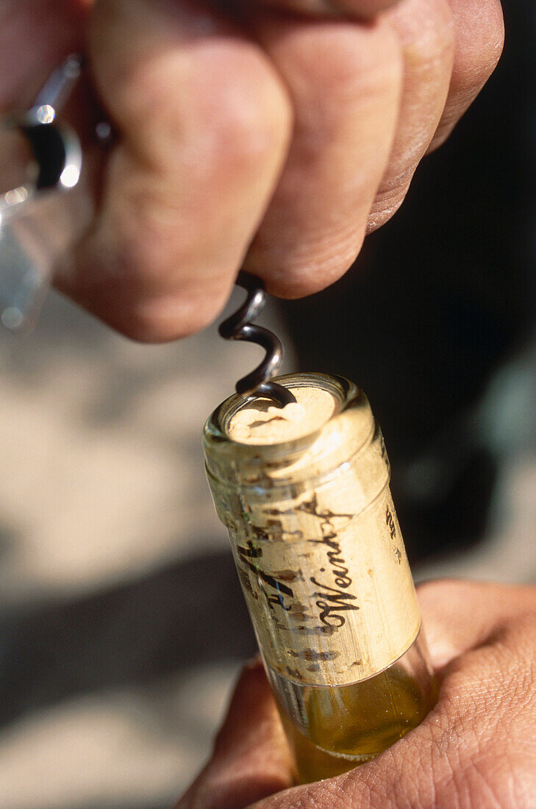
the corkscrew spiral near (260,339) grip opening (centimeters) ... 1
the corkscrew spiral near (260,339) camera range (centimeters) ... 20
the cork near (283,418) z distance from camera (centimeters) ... 20
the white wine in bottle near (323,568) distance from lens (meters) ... 0.19
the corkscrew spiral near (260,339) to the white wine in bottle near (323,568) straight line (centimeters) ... 4
